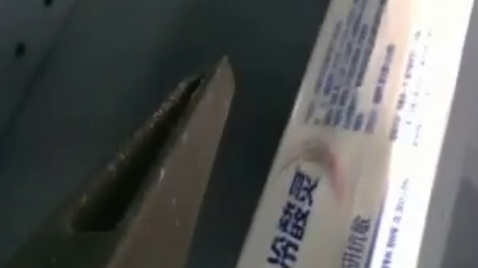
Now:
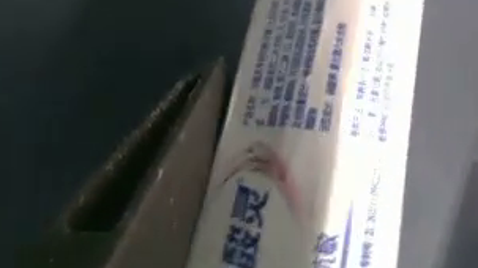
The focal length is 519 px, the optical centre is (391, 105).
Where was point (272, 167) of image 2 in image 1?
[324, 158]
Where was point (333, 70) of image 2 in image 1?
[380, 83]
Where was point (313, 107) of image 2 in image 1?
[360, 113]
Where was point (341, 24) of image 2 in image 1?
[390, 46]
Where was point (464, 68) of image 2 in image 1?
out of view
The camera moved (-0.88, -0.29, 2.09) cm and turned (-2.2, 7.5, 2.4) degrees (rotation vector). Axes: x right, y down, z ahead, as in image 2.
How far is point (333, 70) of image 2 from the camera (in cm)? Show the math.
Match in image 1: (380, 83)
Lens distortion: small
With the camera's turn undone = (380, 83) rotated by (2.2, -7.5, -2.4) degrees = (310, 65)
Parallax in x = 310 - 333 = -23 px
Pixels from centre = 310 - 391 = -81 px
Depth = (focal length · move right - pixels from centre · move ahead) / parallax = (519 · (-0.88) - (-81) · 2.09) / (-23) = (-456.72 - (-169.29)) / (-23) = -287.43 / (-23) = 12.5 cm
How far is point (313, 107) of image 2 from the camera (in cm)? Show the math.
Match in image 1: (360, 113)
Lens distortion: small
With the camera's turn undone = (360, 113) rotated by (2.2, -7.5, -2.4) degrees = (291, 96)
Parallax in x = 291 - 313 = -22 px
Pixels from centre = 291 - 391 = -100 px
Depth = (focal length · move right - pixels from centre · move ahead) / parallax = (519 · (-0.88) - (-100) · 2.09) / (-22) = (-456.72 - (-209)) / (-22) = -247.72 / (-22) = 11.3 cm
